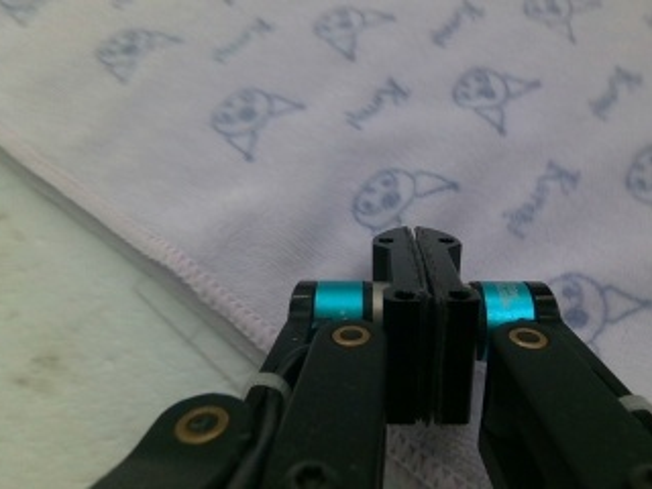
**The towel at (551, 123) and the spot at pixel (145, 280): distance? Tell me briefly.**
I get 12.9 cm.

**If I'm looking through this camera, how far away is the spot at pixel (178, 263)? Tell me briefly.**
12.9 cm.

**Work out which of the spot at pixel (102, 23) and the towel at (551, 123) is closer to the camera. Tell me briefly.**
The towel at (551, 123), by the look of it.

